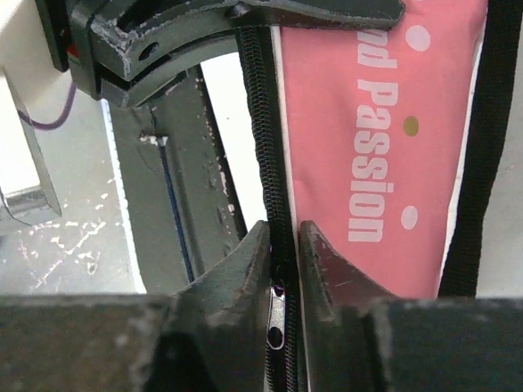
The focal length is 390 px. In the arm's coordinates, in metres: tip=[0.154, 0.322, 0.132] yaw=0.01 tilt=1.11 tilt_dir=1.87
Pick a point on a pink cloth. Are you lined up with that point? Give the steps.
Pink cloth: pixel (376, 84)
Where the gripper would land if lowered vertically: (379, 231)
Gap right in the picture ≈ 0.033 m
Gap up in the picture ≈ 0.059 m
Picture right, in the arm's axes = (cos(yaw), sin(yaw)) = (cos(0.01), sin(0.01)) = (1.000, 0.010)
Picture up, in the arm's axes = (-sin(yaw), cos(yaw)) = (-0.010, 1.000)
Move = gap right × picture right + gap up × picture up = 0.033 × (1.000, 0.010) + 0.059 × (-0.010, 1.000) = (0.032, 0.059) m
Goal = tip + move = (0.154, 0.322) + (0.032, 0.059) = (0.186, 0.381) m
Distance to move = √(0.032² + 0.059²) = 0.067 m
Lined up (within 0.02 m)? 0.067 ≥ 0.02, so no
